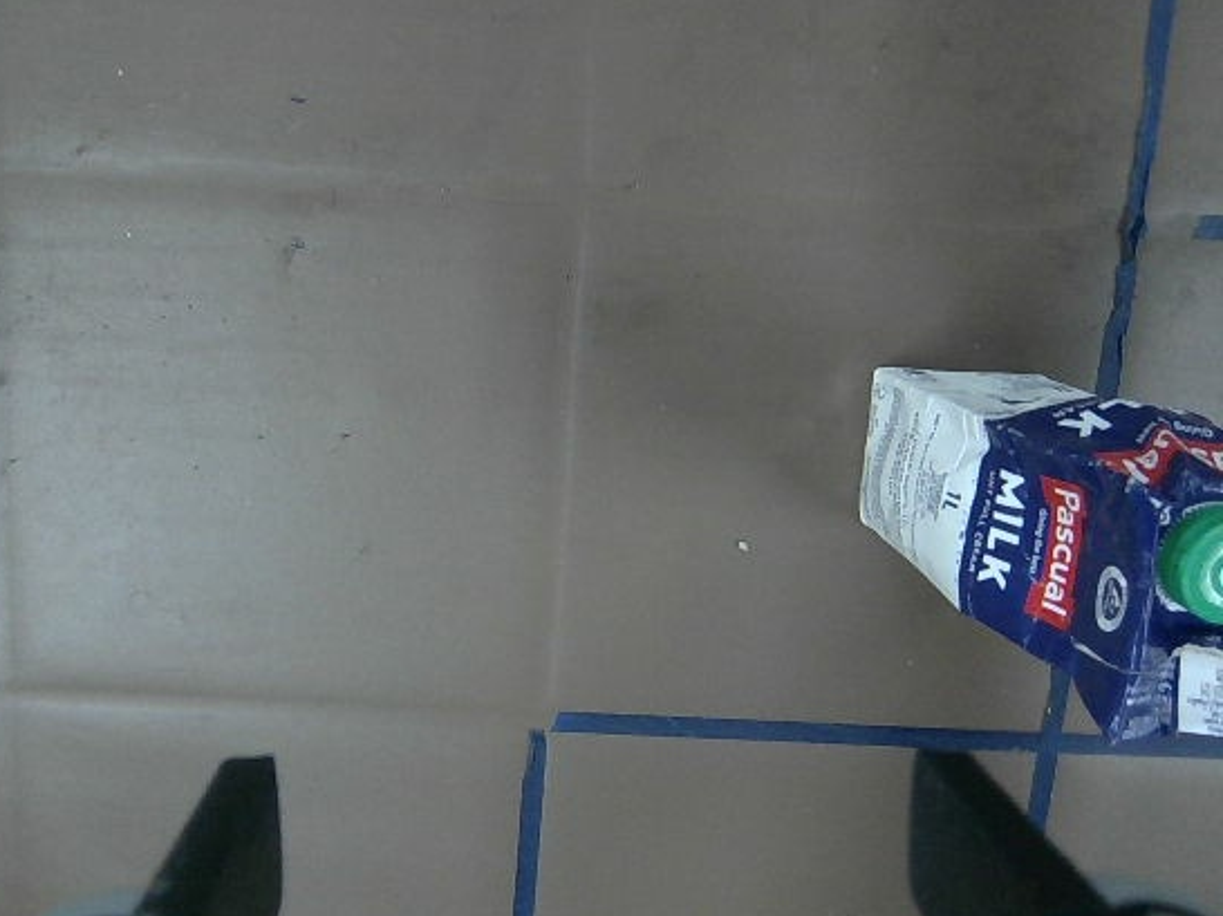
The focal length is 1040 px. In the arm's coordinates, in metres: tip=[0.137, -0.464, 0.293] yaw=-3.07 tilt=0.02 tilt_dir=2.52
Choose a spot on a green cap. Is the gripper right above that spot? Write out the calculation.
Green cap: pixel (1190, 558)
Going straight down, the gripper lands at: (536, 462)
Error right in the image ≈ 0.166 m
Error up in the image ≈ 0.002 m
Image right, in the arm's axes = (cos(yaw), sin(yaw)) = (cos(-3.07), sin(-3.07)) = (-0.997, -0.072)
Image up, in the arm's axes = (-sin(yaw), cos(yaw)) = (0.072, -0.997)
Move = error right × image right + error up × image up = 0.166 × (-0.997, -0.072) + 0.002 × (0.072, -0.997) = (-0.165, -0.014) m
Goal = tip + move = (0.137, -0.464) + (-0.165, -0.014) = (-0.028, -0.478) m
Distance to move = √((-0.165)² + (-0.014)²) = 0.166 m
Lined up (within 0.02 m)? 0.166 ≥ 0.02, so no
